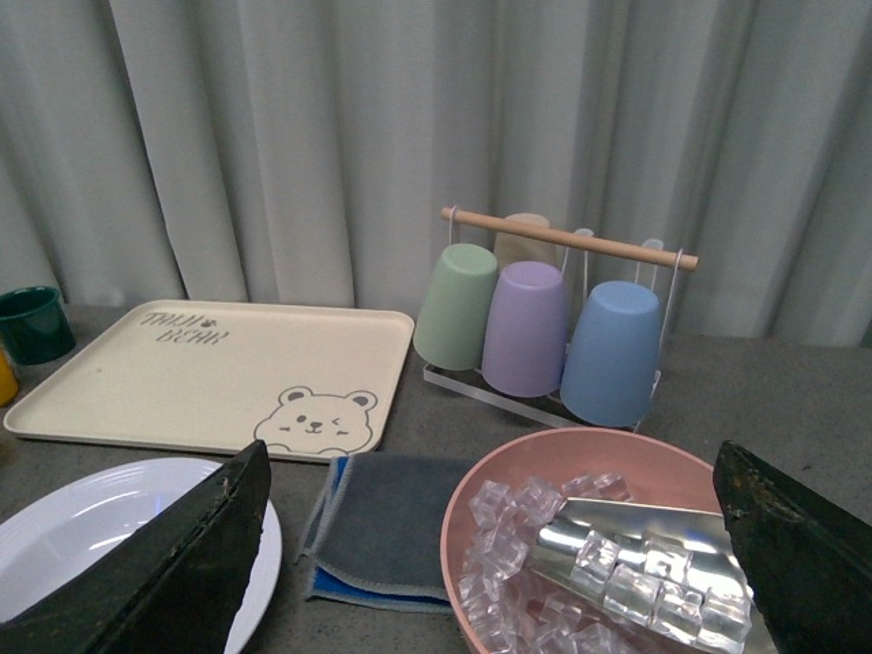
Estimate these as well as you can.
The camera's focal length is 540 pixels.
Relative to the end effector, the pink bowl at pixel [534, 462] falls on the right.
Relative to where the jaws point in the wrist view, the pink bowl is 19.9 centimetres down.
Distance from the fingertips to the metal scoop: 26.2 centimetres.
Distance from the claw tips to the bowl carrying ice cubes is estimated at 26.6 centimetres.
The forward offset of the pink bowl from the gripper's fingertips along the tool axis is 20.9 centimetres.
